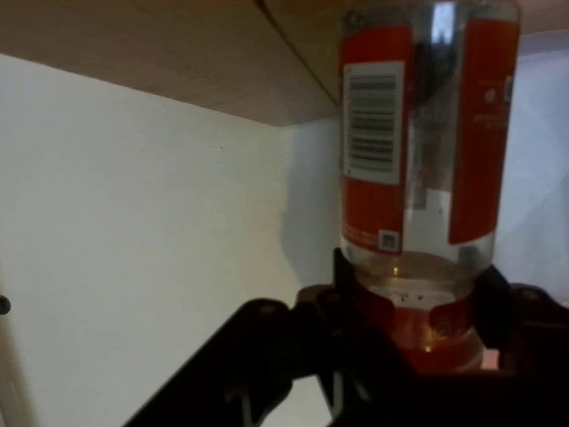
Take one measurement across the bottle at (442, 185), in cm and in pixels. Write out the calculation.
Physical size ≈ 5.0 cm
Endpoints: (341, 183), (500, 187)
Size in pixels = √((500 − 341)² + (187 − 183)²) = 159 px
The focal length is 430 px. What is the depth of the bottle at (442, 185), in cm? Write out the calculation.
Depth = focal length × physical size / size in pixels = 430 × 5.0 / 159 = 13.5 cm
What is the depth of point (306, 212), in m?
0.499
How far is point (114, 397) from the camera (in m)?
0.575
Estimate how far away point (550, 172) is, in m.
0.259
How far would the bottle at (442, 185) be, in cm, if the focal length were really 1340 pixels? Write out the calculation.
Depth = focal length × physical size / size in pixels = 1340 × 5.0 / 159 = 42.1 cm
